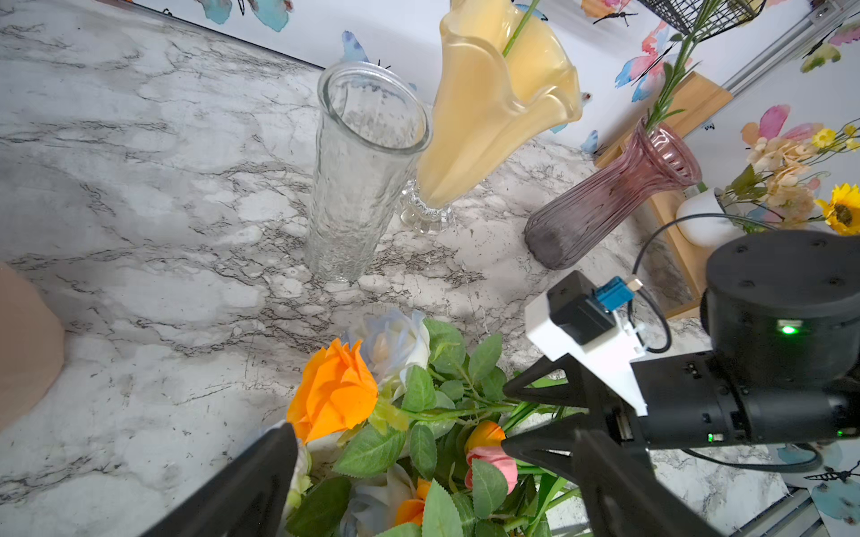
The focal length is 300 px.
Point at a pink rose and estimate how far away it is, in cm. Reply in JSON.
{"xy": [491, 453], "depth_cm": 23.4}
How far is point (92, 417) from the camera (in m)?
0.23
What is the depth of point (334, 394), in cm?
19.9
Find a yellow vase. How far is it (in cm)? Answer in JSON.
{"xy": [503, 99], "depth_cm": 22.7}
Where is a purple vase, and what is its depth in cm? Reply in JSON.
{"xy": [655, 166], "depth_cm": 33.1}
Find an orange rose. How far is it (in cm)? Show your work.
Location: (336, 398)
Edge pixels: (291, 403), (370, 373)
Size in the image = sqrt((370 - 291)^2 + (403 - 373)^2) = 85 px
Physical size: about 5.7 cm
Distance from the camera = focal length * physical size / size in the image = 300 * 5.7 / 85 = 20.1 cm
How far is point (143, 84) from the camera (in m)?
0.35
